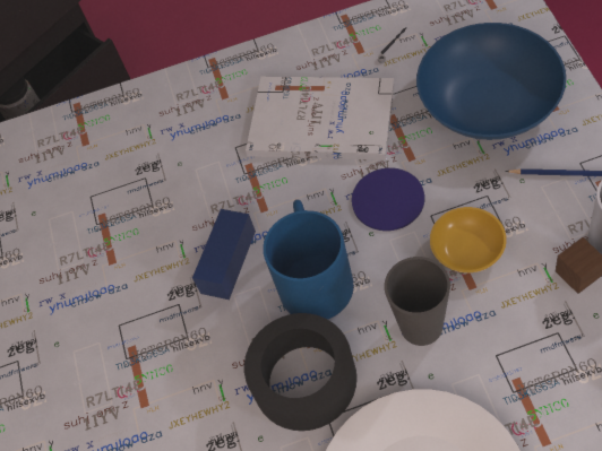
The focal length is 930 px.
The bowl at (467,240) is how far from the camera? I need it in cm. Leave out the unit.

104.0

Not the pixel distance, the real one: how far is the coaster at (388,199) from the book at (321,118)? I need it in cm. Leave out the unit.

14.6

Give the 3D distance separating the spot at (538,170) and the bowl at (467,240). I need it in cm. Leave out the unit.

12.4

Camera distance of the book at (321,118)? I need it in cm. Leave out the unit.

115.3

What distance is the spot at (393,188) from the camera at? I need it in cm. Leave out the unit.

109.2

